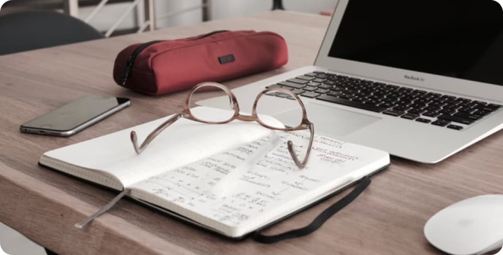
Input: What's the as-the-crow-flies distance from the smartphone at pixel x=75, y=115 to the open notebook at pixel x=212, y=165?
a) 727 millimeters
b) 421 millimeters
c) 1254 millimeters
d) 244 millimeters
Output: d)
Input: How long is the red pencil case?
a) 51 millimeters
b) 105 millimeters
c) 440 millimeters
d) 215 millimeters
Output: d)
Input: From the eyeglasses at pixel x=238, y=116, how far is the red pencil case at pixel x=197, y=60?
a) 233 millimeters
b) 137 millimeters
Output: a)
